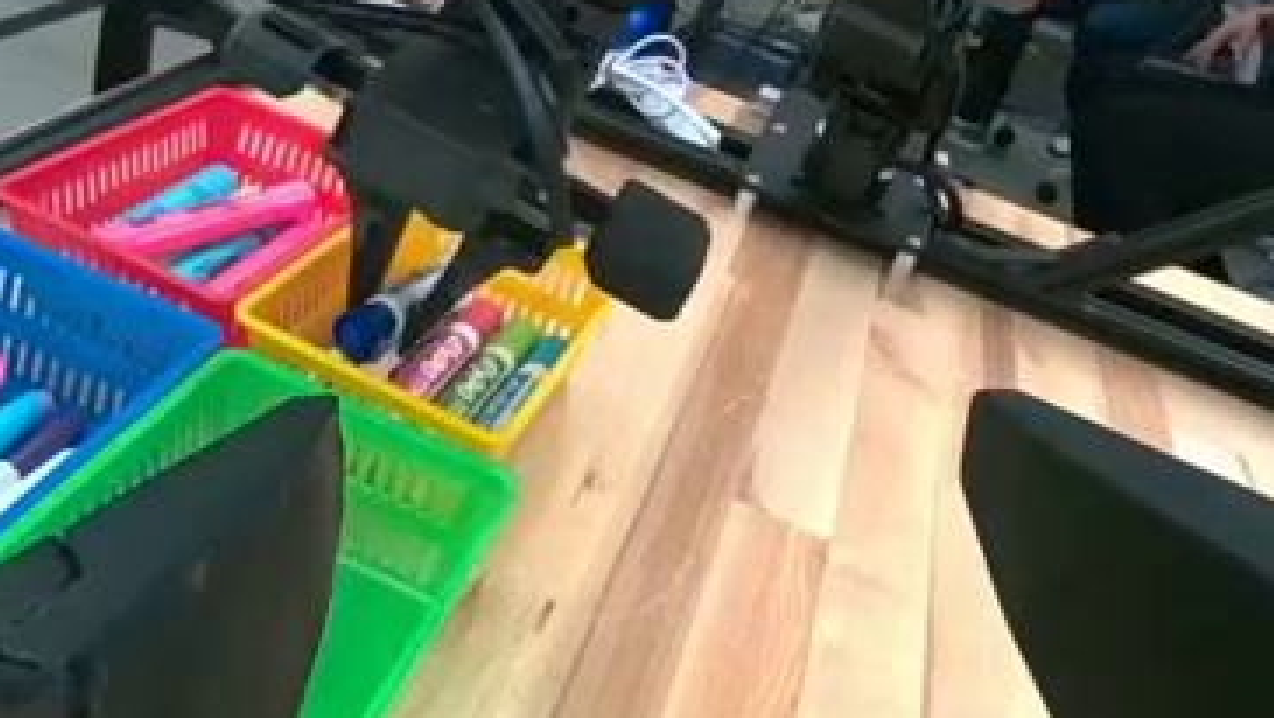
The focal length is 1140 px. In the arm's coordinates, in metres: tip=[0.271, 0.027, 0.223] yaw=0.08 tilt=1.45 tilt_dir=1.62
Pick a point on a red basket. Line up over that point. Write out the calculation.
Red basket: pixel (61, 194)
Where the gripper would land: below the image
Offset right in the image ≈ -0.188 m
Offset up in the image ≈ 0.348 m
Image right, in the arm's axes = (cos(yaw), sin(yaw)) = (cos(0.08), sin(0.08)) = (0.997, 0.080)
Image up, in the arm's axes = (-sin(yaw), cos(yaw)) = (-0.080, 0.997)
Move = offset right × image right + offset up × image up = -0.188 × (0.997, 0.080) + 0.348 × (-0.080, 0.997) = (-0.215, 0.332) m
Goal = tip + move = (0.271, 0.027) + (-0.215, 0.332) = (0.056, 0.359) m
Length of the move = √((-0.215)² + 0.332²) = 0.396 m
Lined up already (within 0.02 m)? 0.396 ≥ 0.02, so no
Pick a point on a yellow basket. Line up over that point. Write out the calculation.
Yellow basket: pixel (288, 313)
Where the gripper would land: below the image
Offset right in the image ≈ -0.080 m
Offset up in the image ≈ 0.302 m
Image right, in the arm's axes = (cos(yaw), sin(yaw)) = (cos(0.08), sin(0.08)) = (0.997, 0.080)
Image up, in the arm's axes = (-sin(yaw), cos(yaw)) = (-0.080, 0.997)
Move = offset right × image right + offset up × image up = -0.080 × (0.997, 0.080) + 0.302 × (-0.080, 0.997) = (-0.104, 0.295) m
Goal = tip + move = (0.271, 0.027) + (-0.104, 0.295) = (0.167, 0.322) m
Length of the move = √((-0.104)² + 0.295²) = 0.313 m
Lined up already (within 0.02 m)? 0.313 ≥ 0.02, so no
